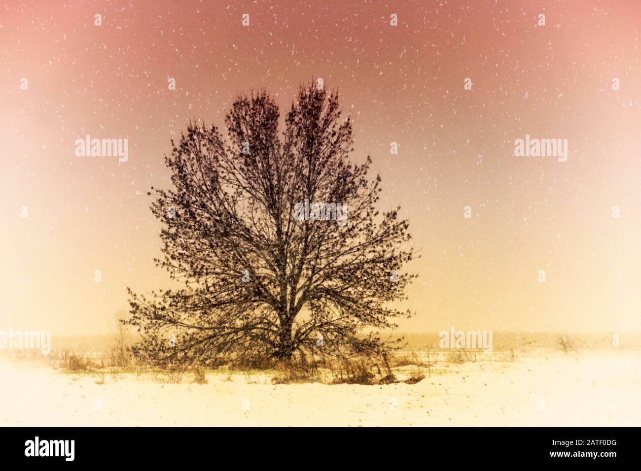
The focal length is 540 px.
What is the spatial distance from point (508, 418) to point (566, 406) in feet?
5.20

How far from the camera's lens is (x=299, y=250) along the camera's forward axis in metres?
15.0

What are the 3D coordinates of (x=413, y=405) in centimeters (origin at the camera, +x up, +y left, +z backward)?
(-338, -185, -1077)

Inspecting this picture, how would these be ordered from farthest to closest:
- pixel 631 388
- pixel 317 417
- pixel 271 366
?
pixel 271 366, pixel 631 388, pixel 317 417

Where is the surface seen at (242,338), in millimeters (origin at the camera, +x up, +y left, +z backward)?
(-2836, 2132, -14906)

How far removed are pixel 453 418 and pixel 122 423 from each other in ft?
19.8

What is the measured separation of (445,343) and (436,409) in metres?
3.53

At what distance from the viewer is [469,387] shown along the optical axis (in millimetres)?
11969

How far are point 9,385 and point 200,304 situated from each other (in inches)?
185

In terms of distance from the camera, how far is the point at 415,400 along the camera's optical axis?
11109 millimetres

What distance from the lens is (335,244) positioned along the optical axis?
1485cm

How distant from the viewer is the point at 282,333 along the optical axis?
1498 centimetres

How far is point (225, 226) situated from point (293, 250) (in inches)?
78.4

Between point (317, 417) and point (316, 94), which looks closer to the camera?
point (317, 417)

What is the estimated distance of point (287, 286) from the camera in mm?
15195

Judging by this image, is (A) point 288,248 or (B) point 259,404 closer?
(B) point 259,404

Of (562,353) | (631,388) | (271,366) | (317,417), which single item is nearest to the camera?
(317,417)

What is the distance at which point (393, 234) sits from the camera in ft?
47.6

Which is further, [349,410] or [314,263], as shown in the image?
[314,263]

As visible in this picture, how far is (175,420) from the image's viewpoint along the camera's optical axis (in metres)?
9.72

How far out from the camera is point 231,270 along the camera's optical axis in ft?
48.4

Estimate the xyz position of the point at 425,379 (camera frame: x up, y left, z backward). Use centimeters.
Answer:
(-341, -250, -1288)

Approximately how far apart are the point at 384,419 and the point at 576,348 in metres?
11.1
